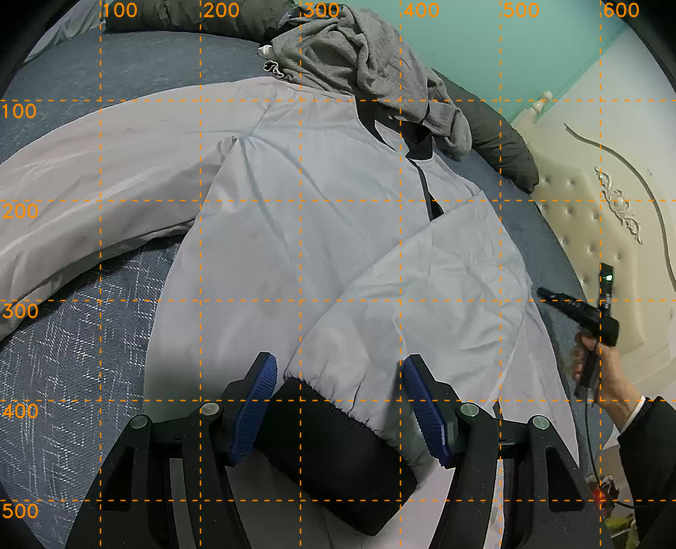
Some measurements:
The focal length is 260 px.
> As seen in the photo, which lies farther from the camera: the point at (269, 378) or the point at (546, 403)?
the point at (546, 403)
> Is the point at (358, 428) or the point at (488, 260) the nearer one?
the point at (358, 428)
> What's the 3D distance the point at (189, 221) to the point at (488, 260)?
0.323 m
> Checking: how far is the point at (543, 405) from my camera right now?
0.233 m
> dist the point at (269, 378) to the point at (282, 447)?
0.033 m
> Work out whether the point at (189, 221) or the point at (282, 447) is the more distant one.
the point at (189, 221)
